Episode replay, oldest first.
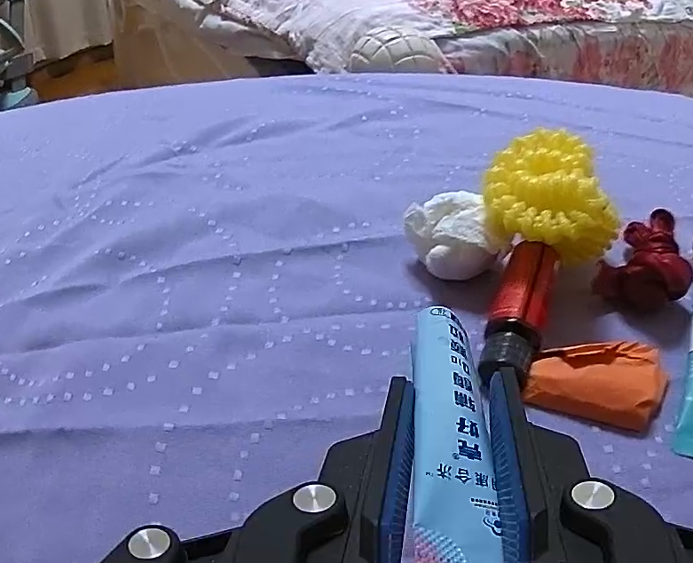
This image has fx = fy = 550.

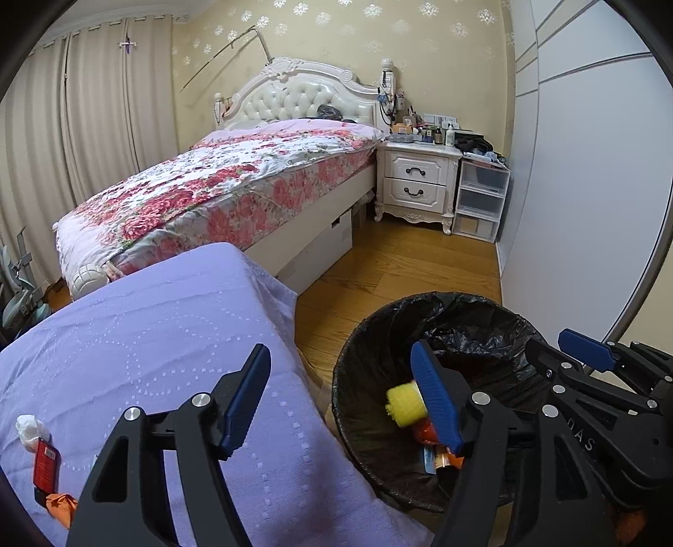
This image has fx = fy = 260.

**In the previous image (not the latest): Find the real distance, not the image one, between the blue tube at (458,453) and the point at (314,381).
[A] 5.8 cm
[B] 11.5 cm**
B

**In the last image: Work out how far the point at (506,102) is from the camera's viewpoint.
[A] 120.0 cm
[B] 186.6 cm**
A

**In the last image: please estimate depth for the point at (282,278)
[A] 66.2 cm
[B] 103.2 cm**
B

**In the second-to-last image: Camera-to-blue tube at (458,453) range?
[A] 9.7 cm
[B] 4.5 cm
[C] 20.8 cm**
A

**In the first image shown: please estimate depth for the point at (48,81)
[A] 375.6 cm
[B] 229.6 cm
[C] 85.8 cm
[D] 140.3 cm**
B

